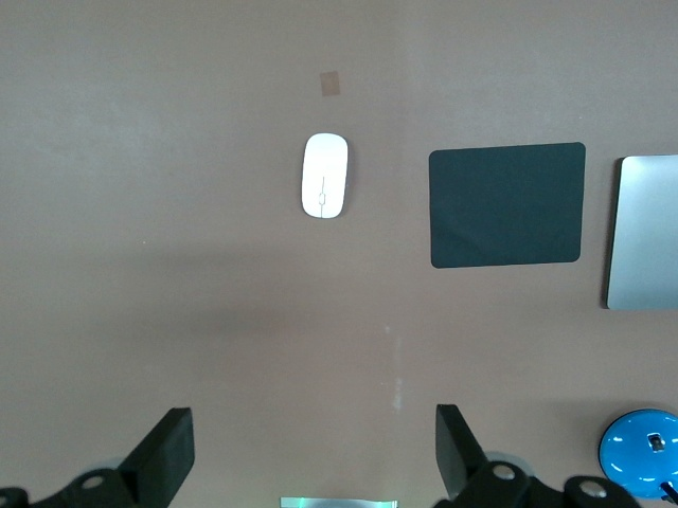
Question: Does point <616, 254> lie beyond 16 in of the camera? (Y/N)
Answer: Y.

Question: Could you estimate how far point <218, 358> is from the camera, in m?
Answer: 0.63 m.

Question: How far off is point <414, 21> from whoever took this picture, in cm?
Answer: 52 cm.

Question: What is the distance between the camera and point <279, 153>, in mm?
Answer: 563 mm.

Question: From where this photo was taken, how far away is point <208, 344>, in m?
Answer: 0.62 m.

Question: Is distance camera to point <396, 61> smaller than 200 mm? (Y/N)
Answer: N.

